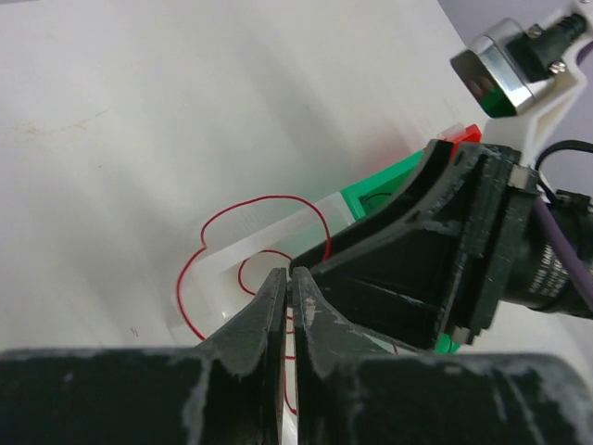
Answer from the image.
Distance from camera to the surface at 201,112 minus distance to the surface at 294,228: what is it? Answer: 0.077 m
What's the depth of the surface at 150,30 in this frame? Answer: 0.323 m
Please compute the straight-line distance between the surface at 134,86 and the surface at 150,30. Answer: 0.059 m
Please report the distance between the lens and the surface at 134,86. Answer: 0.299 m
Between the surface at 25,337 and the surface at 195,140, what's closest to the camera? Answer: The surface at 25,337
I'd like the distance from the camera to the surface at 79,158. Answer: 0.259 m
